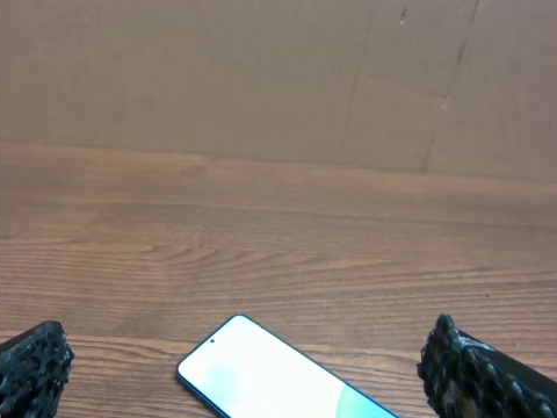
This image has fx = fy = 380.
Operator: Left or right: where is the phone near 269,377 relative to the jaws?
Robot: right
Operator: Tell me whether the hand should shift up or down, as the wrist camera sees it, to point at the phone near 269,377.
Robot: Move the hand down.
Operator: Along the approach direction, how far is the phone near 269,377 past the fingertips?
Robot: The phone near 269,377 is 115 mm ahead.
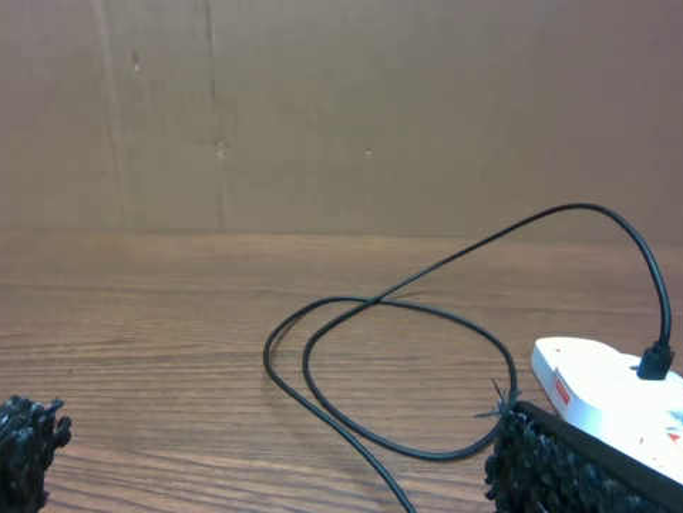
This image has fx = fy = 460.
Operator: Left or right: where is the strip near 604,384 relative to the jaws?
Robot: right
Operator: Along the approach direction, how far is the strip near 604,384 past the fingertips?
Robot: The strip near 604,384 is 153 mm ahead.
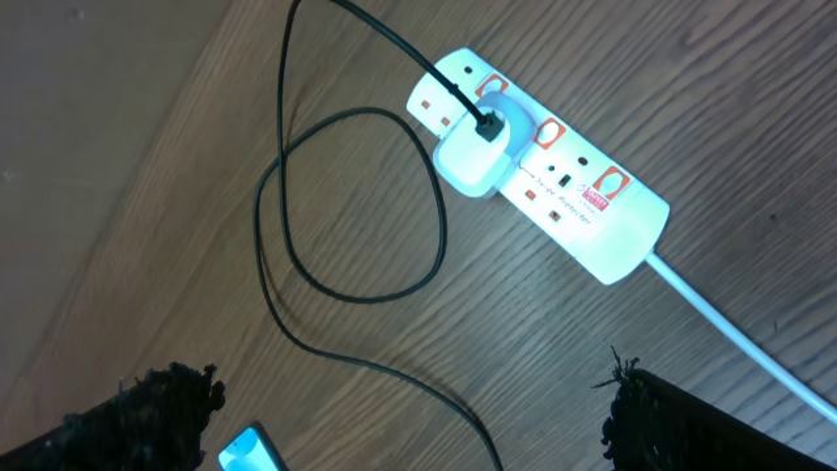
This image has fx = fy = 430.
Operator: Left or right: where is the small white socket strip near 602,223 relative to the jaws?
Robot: right
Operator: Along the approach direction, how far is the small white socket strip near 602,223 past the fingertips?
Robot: The small white socket strip near 602,223 is 185 mm ahead.
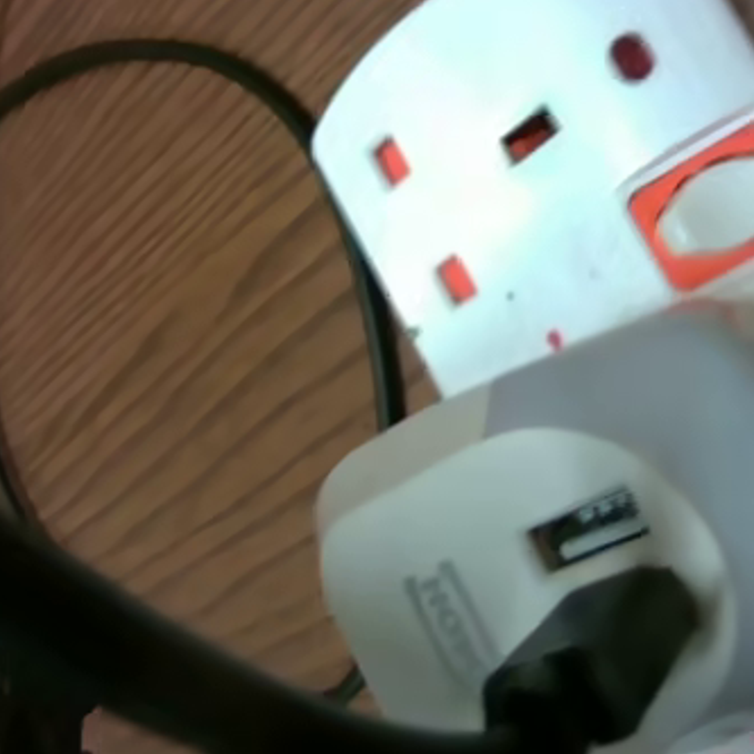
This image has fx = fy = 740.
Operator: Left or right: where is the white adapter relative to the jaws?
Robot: right
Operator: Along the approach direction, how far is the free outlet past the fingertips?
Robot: The free outlet is 40 mm ahead.
